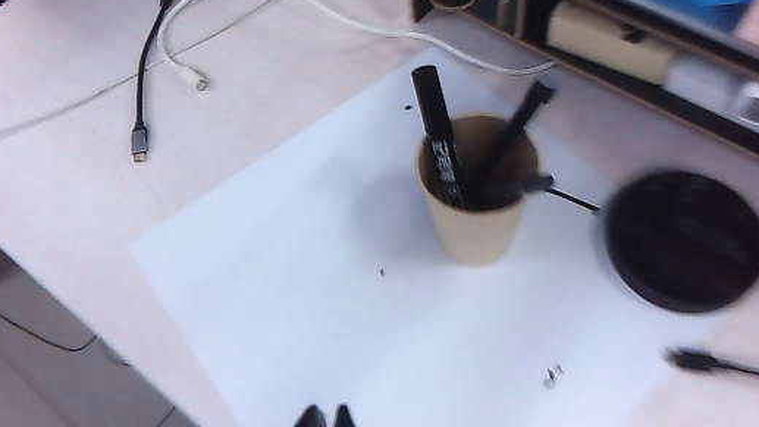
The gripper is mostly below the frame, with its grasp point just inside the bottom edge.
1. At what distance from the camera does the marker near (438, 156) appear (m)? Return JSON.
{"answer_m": 0.408}
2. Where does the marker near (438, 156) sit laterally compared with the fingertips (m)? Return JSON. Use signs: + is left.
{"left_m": -0.030}
